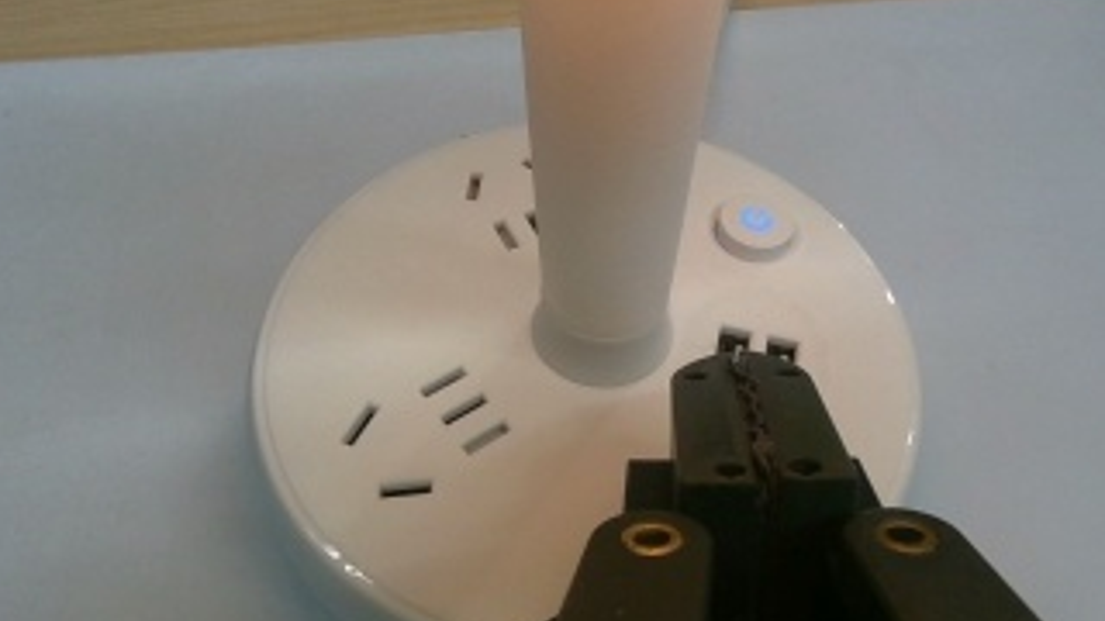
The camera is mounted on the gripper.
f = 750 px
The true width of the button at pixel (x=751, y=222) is 1.5 centimeters.
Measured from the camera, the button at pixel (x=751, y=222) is 14.6 centimeters away.
